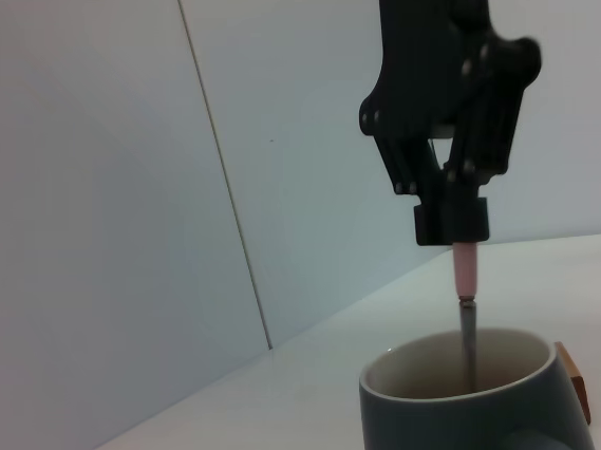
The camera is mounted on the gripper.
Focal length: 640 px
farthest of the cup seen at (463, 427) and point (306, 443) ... point (306, 443)
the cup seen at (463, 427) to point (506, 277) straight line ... 524 mm
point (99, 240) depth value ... 533 mm
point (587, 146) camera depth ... 785 mm
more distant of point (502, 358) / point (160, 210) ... point (160, 210)
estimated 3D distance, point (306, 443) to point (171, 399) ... 183 mm
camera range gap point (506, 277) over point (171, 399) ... 145 mm
